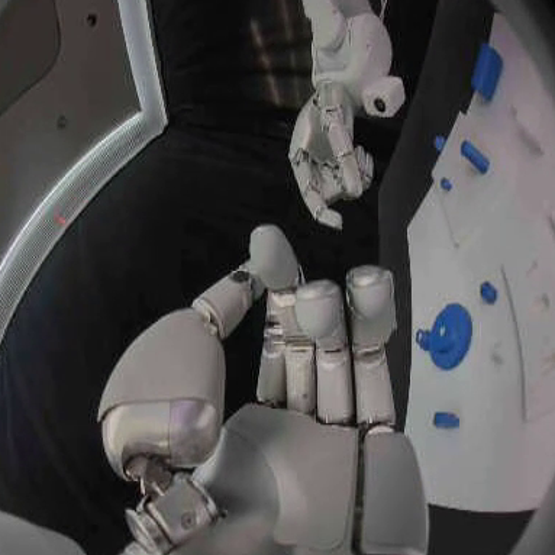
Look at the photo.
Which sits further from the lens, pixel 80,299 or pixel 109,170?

Pixel 109,170

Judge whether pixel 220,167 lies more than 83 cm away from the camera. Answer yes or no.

Yes

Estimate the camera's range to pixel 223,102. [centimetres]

Around 137.4 cm

